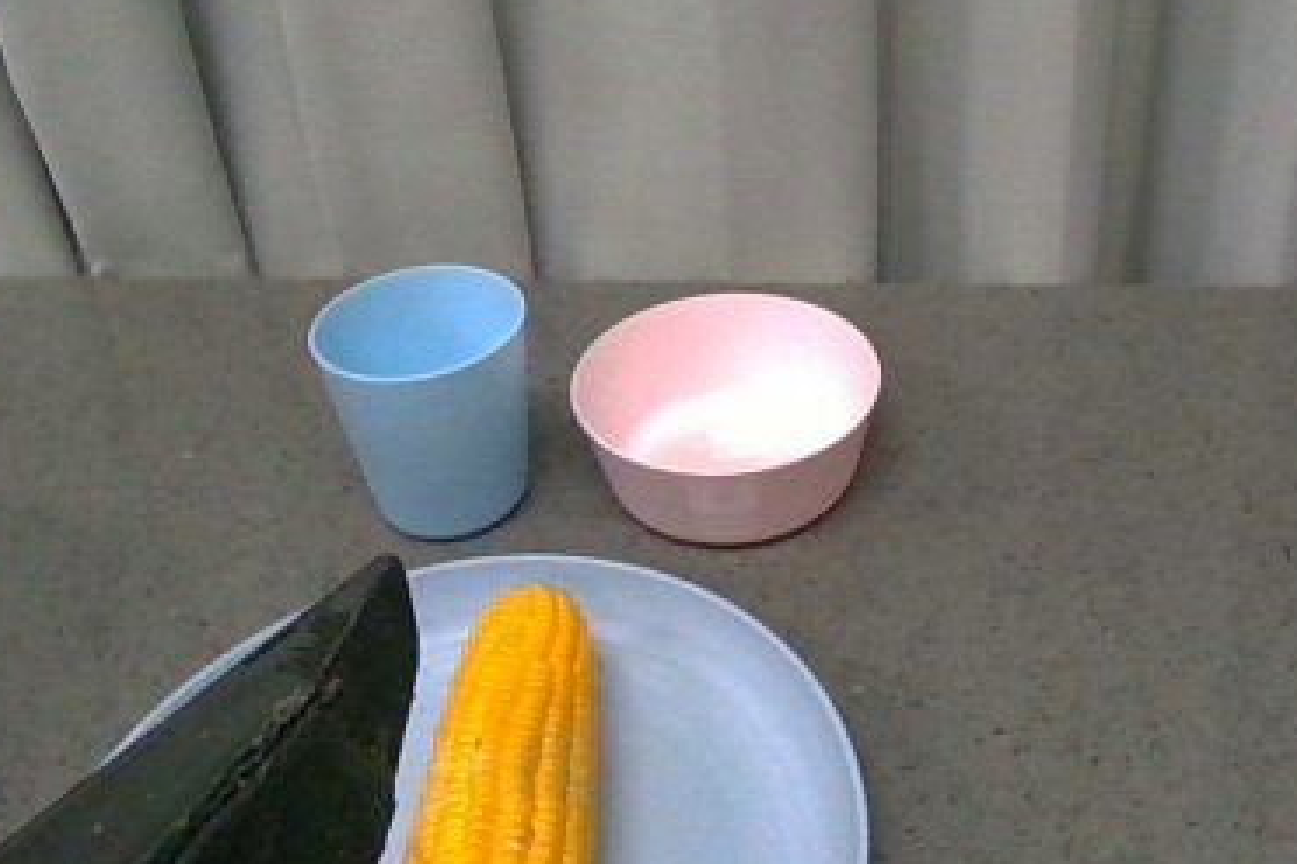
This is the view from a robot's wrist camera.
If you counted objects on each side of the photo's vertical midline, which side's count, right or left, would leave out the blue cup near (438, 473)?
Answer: right
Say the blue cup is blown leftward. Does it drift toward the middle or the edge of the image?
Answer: the edge
